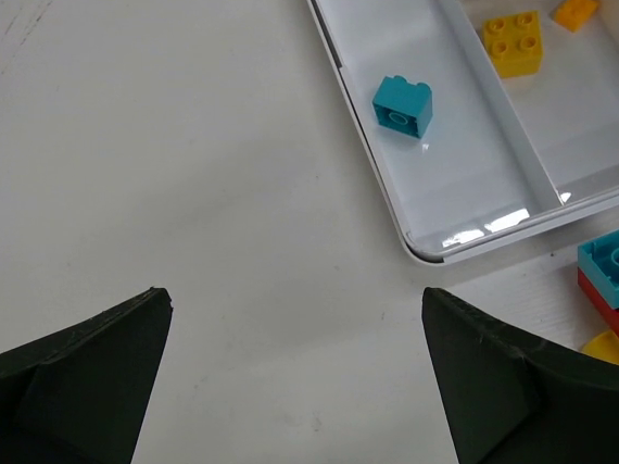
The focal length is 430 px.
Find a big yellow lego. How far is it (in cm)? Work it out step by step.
Pixel: (513, 40)
Opposite edges: (509, 17), (518, 76)
Apparent size = √((518 − 509)² + (76 − 17)²) = 60 px
True size ≈ 3.6 cm
Distance = focal length × true size ÷ apparent size = 430 × 3.6 ÷ 60 = 25.8 cm
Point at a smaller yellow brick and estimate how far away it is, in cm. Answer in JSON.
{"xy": [575, 11], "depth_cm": 25.7}
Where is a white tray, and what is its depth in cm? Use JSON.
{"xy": [517, 158], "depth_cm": 26.2}
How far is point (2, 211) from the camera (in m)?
0.400
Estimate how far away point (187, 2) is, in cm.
37.0
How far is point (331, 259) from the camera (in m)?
0.295
